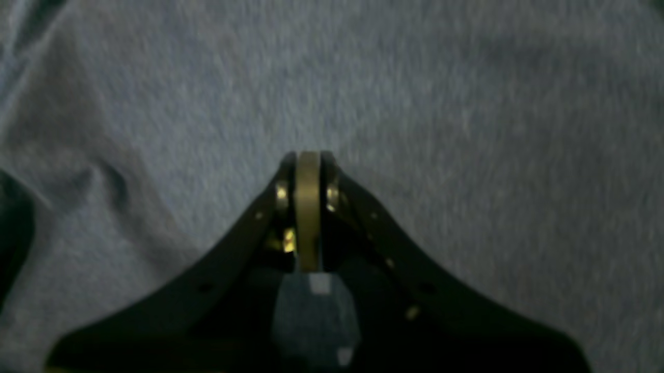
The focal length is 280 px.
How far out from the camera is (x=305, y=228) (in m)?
0.09

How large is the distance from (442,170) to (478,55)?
4.8cm

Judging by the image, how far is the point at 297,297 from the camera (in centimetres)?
11.8

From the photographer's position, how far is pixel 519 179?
4.23 inches

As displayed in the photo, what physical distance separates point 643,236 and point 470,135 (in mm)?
69

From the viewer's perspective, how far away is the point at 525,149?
0.353 ft

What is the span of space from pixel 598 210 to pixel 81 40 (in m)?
0.25

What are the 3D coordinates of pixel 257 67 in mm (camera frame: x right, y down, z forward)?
(-34, -55, 129)

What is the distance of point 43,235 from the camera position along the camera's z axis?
0.14m

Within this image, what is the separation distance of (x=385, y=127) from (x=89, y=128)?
0.476 feet

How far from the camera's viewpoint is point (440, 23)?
0.382 ft

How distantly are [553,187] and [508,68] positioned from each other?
49mm

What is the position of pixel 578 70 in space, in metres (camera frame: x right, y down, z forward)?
(0.094, -0.044, 0.107)

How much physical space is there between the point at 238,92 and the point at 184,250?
76 millimetres

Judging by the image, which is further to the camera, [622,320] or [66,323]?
[66,323]

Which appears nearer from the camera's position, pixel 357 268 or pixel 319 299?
pixel 357 268

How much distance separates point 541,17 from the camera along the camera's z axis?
0.359ft

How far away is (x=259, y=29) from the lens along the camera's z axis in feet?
0.43

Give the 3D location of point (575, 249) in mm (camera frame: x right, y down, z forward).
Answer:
(89, 23, 102)

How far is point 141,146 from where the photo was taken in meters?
0.14
